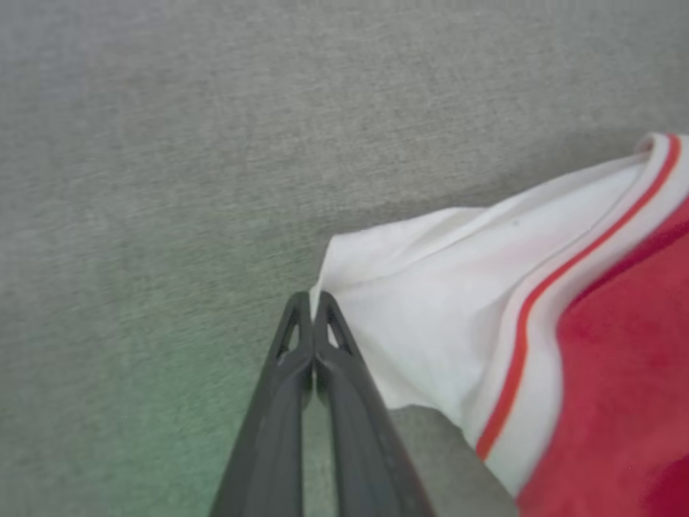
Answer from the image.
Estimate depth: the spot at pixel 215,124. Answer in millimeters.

132 millimeters

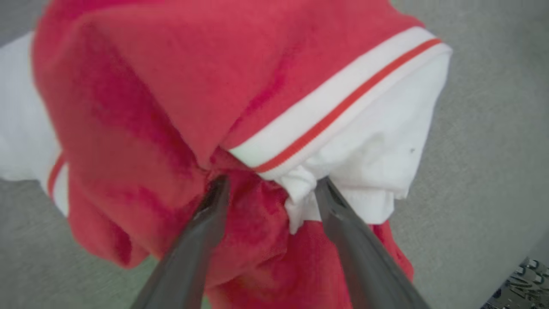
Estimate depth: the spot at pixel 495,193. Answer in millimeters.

159 millimeters

